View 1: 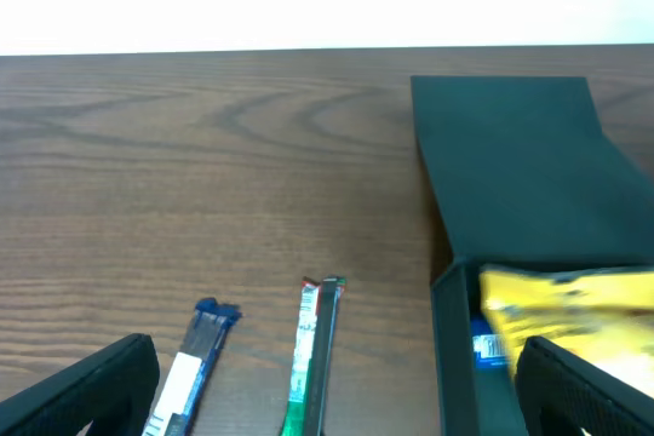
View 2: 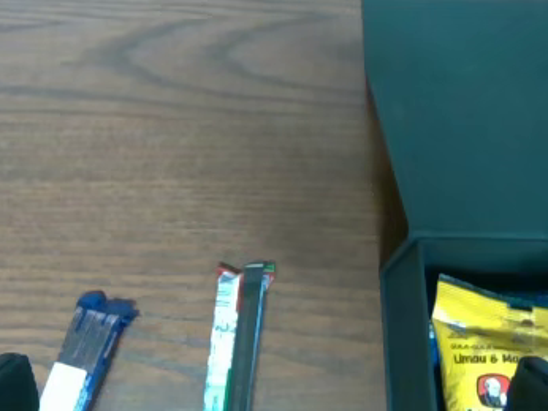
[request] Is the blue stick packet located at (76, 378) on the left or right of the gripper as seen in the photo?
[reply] Left.
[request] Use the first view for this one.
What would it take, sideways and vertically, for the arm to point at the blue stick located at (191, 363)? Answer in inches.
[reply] 4.4 inches left / 6.6 inches down.
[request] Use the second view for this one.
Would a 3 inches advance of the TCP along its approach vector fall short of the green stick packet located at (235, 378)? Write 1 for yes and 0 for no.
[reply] 1
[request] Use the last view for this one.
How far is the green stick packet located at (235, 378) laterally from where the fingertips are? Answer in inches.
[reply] 0.8 inches left.
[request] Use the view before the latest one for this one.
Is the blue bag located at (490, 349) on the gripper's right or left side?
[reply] Right.
